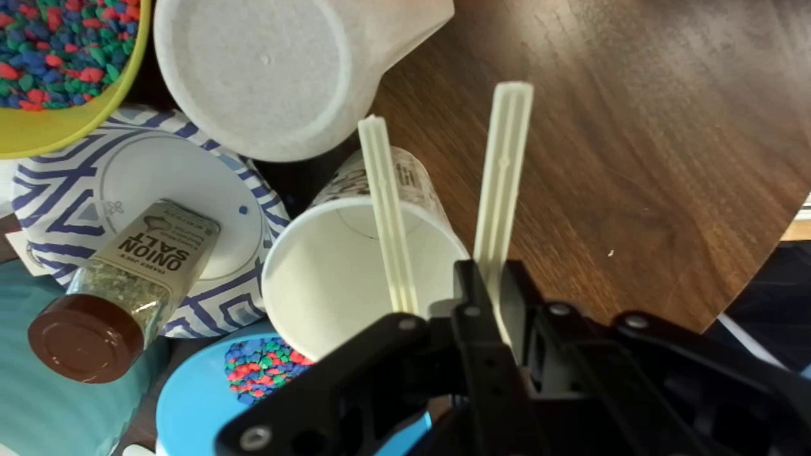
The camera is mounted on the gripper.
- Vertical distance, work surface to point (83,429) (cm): 8.7
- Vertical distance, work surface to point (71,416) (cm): 8.9
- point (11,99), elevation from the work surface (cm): 4.0
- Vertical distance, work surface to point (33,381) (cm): 8.8
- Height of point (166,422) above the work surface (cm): 5.6
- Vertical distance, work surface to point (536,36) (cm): 0.0
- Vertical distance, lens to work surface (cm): 26.8
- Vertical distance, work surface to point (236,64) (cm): 10.2
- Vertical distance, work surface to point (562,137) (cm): 0.0
